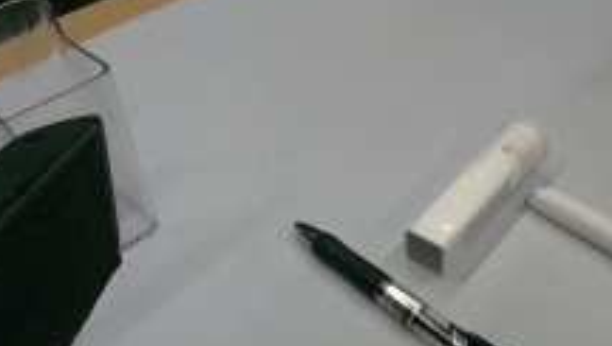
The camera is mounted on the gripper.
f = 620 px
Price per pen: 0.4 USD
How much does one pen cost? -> One pen costs 0.4 USD.
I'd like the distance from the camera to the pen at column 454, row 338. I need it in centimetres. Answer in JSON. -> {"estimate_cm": 22.3}
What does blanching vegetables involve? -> Brief boiling, then chilling in ice water
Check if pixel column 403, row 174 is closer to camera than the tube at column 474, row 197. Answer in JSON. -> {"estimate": false}
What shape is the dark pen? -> Long and thin, with a pointed tip
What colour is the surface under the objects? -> Light grey
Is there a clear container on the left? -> Yes, there is a clear container on the left.
